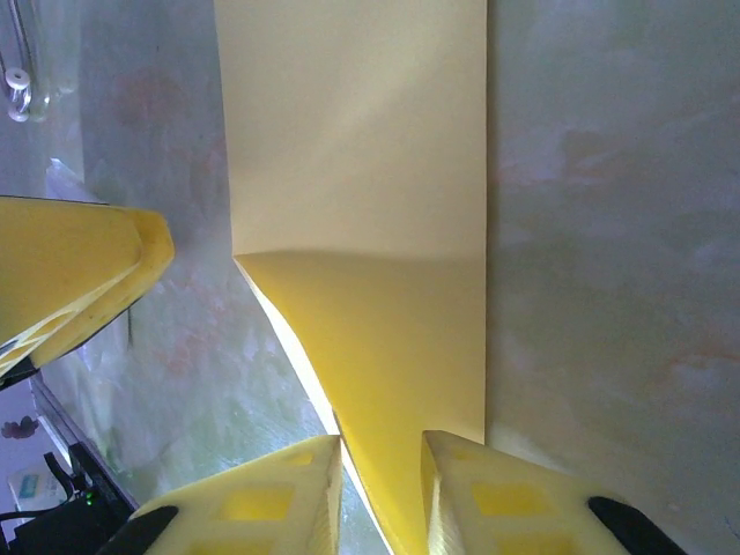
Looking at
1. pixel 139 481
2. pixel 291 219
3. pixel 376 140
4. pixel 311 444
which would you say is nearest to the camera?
pixel 311 444

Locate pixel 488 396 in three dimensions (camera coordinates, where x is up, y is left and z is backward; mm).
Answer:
(-27, -26, -103)

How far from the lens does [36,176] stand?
0.352m

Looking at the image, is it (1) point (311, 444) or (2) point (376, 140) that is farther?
(2) point (376, 140)

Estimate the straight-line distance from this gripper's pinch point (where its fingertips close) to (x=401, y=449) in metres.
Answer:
0.033

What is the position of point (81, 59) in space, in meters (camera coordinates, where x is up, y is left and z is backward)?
(0.115, 0.153, -0.234)

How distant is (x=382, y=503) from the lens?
0.135 meters

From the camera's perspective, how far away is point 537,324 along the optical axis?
91mm

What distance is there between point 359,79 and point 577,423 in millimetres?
92

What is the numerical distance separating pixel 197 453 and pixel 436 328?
18.4cm

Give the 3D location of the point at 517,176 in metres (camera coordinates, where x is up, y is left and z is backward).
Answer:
(0.020, -0.028, -0.088)

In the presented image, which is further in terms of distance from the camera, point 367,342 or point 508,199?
point 367,342

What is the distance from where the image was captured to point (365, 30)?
0.105 meters

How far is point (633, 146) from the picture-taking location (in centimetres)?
7.3

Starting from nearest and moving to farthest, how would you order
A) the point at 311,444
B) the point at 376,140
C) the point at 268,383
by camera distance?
the point at 311,444 < the point at 376,140 < the point at 268,383

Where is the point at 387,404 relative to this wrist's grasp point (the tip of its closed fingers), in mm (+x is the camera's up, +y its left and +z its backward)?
(2, -2, -31)

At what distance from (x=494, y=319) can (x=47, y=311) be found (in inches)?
3.98

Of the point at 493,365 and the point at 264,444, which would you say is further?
the point at 264,444

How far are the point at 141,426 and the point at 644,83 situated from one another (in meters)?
0.322

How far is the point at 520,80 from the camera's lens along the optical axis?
0.273 feet

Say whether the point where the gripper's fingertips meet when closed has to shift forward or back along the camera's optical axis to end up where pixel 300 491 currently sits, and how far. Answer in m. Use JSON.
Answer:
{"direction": "back", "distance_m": 0.025}

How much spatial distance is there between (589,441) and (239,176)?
0.129 meters

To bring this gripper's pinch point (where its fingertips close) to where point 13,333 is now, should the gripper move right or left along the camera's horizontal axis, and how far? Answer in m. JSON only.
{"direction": "left", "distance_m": 0.081}

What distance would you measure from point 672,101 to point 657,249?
2.3cm

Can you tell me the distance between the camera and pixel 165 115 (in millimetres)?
182

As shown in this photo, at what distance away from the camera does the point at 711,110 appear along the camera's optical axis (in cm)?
6.5

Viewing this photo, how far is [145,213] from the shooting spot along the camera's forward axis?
137 millimetres
